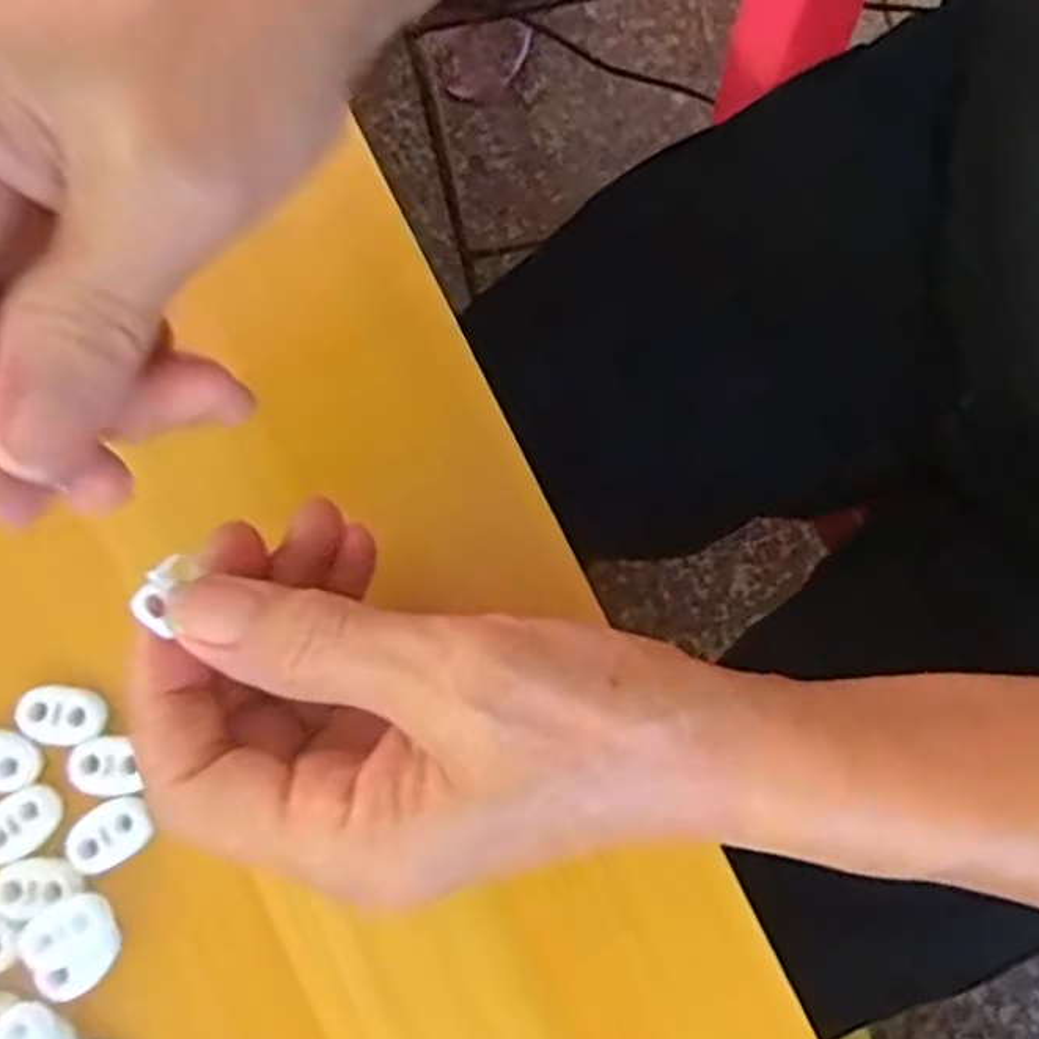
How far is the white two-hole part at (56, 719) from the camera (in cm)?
25.0
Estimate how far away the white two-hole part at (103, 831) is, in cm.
24.7
